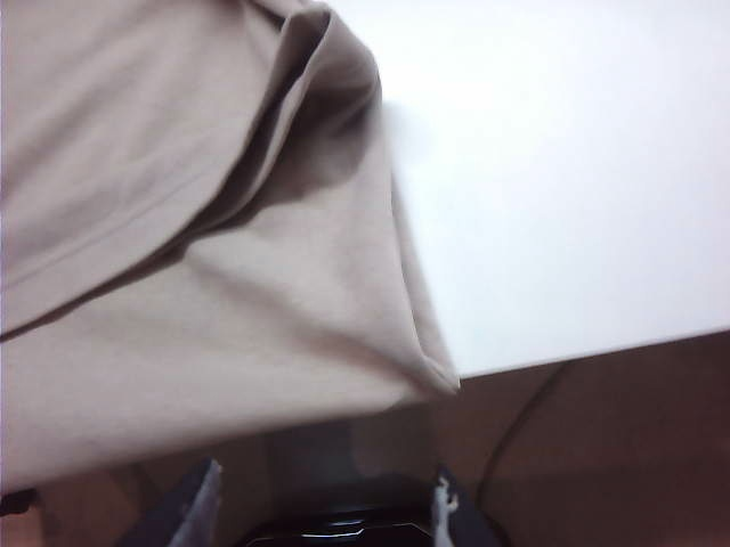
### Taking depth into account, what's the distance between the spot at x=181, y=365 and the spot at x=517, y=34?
Approx. 186 mm

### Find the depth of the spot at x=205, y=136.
Approx. 228 mm

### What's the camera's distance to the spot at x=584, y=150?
Approx. 183 mm

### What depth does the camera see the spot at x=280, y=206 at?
Approx. 212 mm

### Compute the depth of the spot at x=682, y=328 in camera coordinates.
Approx. 166 mm

